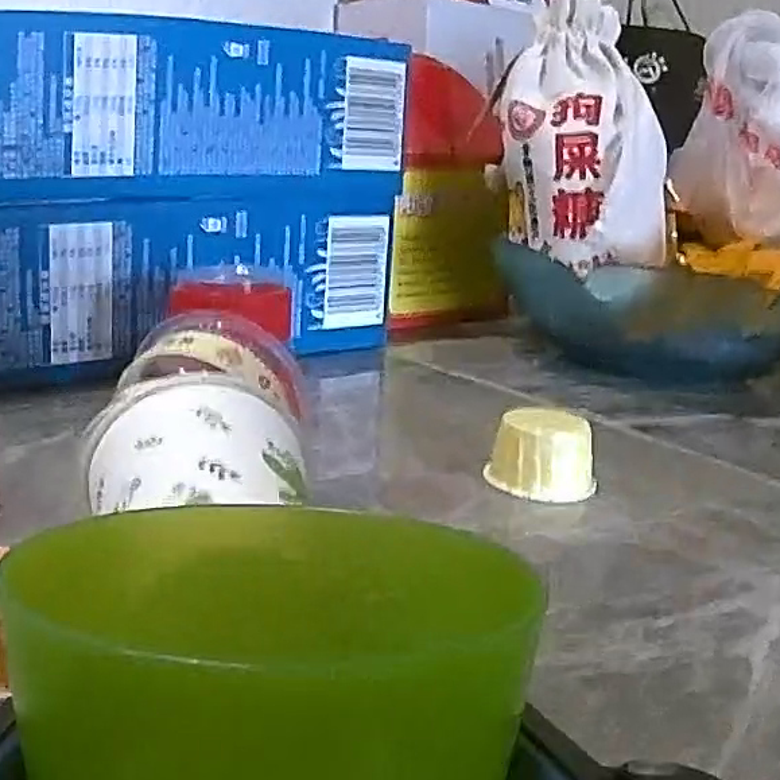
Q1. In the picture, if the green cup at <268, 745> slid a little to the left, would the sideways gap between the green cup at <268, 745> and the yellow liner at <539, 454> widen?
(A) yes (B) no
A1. A

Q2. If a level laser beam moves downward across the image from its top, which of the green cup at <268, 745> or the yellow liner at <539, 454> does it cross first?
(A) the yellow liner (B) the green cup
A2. A

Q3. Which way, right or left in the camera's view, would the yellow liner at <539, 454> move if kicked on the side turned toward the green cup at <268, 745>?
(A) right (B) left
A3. A

